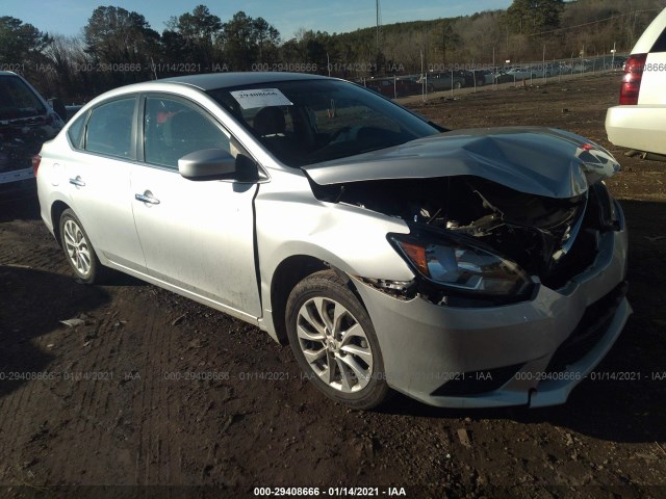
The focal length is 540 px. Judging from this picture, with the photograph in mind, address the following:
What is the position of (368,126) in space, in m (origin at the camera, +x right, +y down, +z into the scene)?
(0.25, -0.86, 3.75)

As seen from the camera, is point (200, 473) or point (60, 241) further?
point (60, 241)

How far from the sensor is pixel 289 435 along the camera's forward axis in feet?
8.86

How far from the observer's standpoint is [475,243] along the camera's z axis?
244cm

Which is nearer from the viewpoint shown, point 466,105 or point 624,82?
point 624,82

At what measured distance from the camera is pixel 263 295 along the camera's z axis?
307cm

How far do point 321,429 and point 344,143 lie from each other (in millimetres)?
1765

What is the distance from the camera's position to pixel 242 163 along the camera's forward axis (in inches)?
121

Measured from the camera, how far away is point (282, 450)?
8.52 feet

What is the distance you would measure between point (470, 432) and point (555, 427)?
395 millimetres

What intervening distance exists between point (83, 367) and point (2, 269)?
8.94 feet

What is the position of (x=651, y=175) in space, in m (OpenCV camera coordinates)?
(4.08, -0.95, 6.90)

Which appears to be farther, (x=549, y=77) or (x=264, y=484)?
(x=549, y=77)

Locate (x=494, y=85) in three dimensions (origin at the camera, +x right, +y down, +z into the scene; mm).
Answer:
(11615, -11764, 38688)

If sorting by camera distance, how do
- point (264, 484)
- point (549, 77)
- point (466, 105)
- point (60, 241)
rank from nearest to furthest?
point (264, 484), point (60, 241), point (466, 105), point (549, 77)

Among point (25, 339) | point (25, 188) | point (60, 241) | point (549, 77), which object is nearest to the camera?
point (25, 339)

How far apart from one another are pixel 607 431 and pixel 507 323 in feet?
2.59

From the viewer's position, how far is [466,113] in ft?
59.2

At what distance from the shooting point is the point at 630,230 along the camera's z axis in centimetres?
495

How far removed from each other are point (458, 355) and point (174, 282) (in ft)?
7.18

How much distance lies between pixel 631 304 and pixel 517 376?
1.71 meters

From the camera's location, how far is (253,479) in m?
2.43

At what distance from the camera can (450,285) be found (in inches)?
91.6
